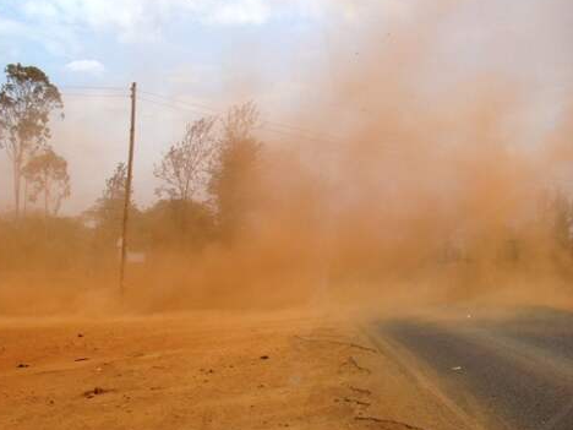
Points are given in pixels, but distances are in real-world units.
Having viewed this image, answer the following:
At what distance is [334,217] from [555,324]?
73.9ft

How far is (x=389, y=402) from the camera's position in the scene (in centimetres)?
893

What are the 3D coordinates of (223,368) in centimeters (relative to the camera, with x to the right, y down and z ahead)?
(-101, 245, 1168)

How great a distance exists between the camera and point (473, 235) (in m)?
39.3

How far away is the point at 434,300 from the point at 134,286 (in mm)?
14626

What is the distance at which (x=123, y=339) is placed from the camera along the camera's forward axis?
16.4 m

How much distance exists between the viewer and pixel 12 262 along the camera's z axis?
1701 inches

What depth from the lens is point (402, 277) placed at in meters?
38.9

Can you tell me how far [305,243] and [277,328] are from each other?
69.7 ft

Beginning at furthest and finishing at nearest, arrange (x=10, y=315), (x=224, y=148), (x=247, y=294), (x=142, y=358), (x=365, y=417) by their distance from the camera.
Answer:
(x=224, y=148), (x=247, y=294), (x=10, y=315), (x=142, y=358), (x=365, y=417)

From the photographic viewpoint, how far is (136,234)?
4492 centimetres

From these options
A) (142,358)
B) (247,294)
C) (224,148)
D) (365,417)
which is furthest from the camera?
(224,148)

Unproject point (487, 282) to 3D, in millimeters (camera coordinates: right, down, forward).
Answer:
(9790, 3279, 35917)

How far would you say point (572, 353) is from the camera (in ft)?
41.3

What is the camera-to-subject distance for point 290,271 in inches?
1449

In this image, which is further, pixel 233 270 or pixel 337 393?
pixel 233 270

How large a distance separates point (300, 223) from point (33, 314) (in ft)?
52.2

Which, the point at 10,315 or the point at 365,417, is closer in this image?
the point at 365,417

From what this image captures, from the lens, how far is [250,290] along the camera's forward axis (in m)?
33.4

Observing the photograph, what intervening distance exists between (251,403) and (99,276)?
1353 inches

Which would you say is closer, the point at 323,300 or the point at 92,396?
the point at 92,396

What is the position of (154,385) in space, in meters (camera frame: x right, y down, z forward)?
(-1.87, 2.42, 10.36)

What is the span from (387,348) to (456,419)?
5.79 m
